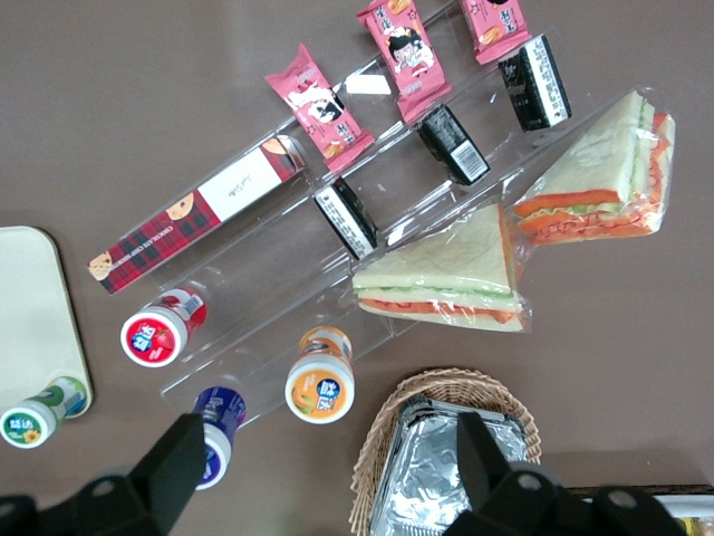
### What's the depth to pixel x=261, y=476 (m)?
Depth: 0.628 metres.

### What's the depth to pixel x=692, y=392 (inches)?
Depth: 23.8 inches.

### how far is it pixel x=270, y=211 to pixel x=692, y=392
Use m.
Close to 0.635 metres.

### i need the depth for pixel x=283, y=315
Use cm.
56.7 centimetres or so.

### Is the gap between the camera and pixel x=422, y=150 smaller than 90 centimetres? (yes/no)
yes

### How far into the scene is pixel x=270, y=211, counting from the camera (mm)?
It's 529 millimetres away.

